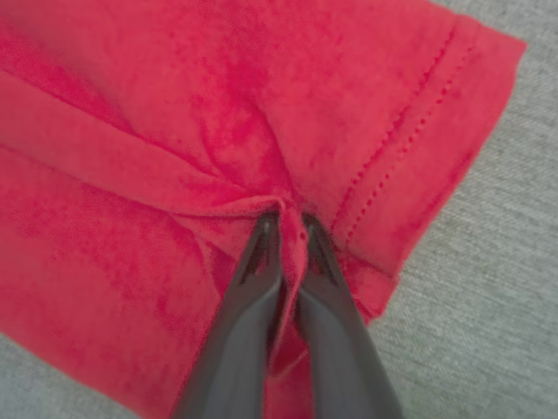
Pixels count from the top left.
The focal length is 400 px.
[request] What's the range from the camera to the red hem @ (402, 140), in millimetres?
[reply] Estimated at 93 mm.
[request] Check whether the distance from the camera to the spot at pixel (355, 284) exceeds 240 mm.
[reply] No
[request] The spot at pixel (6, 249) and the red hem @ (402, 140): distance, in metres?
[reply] approx 0.114 m
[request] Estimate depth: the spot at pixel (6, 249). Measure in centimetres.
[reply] It's roughly 11.4 cm from the lens.
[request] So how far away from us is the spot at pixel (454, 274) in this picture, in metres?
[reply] Around 0.100 m.
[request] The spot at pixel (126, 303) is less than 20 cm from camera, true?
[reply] Yes
